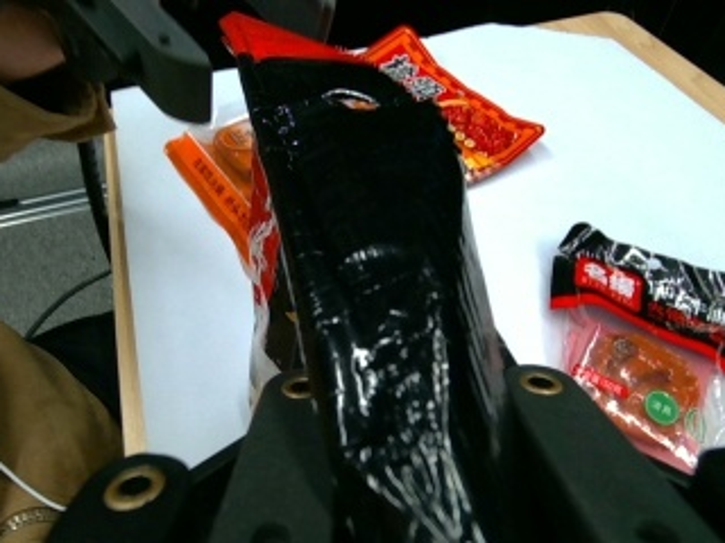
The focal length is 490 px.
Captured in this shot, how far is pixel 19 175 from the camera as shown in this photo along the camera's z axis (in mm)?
1317

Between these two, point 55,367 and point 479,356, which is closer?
point 479,356

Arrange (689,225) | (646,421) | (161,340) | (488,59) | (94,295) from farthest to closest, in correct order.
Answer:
(94,295), (488,59), (689,225), (161,340), (646,421)

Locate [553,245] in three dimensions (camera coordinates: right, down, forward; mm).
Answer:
(133, -18, 348)

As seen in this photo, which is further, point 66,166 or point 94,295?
point 66,166

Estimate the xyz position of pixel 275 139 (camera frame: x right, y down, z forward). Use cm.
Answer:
(-1.4, -2.2, 8.1)

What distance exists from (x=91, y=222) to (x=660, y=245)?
49.00 inches

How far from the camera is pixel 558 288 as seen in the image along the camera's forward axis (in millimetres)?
311

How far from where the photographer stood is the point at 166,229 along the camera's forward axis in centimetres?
34.7

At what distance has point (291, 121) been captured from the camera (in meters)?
0.082

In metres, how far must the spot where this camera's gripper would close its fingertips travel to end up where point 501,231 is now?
0.261

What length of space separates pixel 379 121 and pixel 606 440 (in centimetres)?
5.8

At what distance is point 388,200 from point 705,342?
297 mm

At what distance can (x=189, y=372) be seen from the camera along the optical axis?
28.2cm

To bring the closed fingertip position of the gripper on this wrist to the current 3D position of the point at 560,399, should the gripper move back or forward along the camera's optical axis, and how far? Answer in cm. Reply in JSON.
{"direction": "back", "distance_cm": 3.7}

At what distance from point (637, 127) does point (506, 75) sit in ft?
0.414

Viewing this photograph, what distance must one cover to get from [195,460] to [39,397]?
0.109 meters

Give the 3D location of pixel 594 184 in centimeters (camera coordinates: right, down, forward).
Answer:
(17.9, -6.8, 38.5)

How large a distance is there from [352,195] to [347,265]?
0.012m

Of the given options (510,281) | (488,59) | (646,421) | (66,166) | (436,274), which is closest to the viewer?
(436,274)

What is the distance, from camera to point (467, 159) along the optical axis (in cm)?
38.3

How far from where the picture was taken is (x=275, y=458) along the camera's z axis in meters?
0.064

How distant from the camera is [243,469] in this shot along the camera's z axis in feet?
0.203

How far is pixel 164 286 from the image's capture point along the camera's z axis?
318 mm

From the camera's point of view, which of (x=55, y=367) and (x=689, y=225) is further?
(x=689, y=225)

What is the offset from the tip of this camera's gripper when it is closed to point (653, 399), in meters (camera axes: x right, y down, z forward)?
(0.145, 0.060, 0.145)

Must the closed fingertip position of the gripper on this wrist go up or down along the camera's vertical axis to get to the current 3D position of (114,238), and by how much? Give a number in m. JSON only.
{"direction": "up", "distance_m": 0.030}
